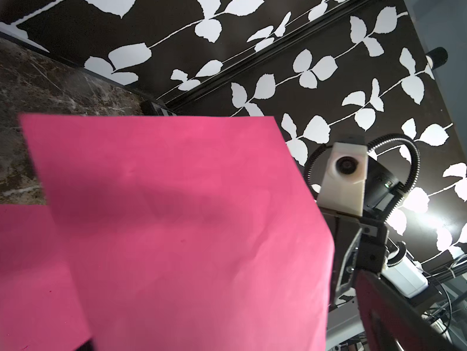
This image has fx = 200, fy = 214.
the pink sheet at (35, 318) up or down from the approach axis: Down
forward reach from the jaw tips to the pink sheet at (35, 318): 45 mm
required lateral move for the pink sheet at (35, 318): Left
